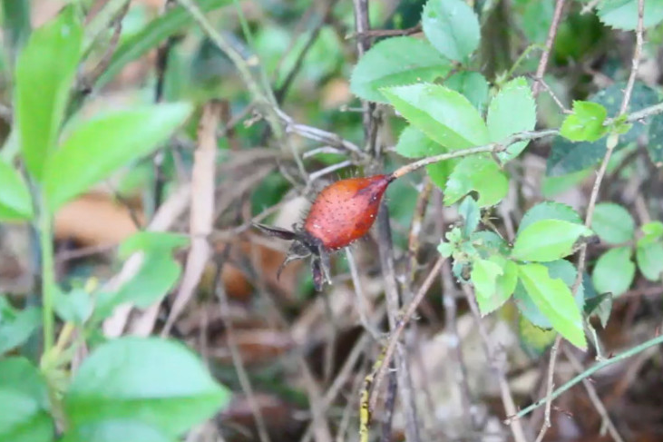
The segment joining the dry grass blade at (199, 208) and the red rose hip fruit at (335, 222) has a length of 10.3 centimetres.
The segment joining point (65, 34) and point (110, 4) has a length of 11.1 centimetres.
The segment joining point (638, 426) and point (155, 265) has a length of 21.9 centimetres.
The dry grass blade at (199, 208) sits 36.5 centimetres from the camera.
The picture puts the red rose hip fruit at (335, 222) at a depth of 27.1 centimetres.
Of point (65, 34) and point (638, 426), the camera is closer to point (65, 34).
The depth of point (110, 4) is 34.0 centimetres.
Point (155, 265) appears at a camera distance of 29.1 centimetres.
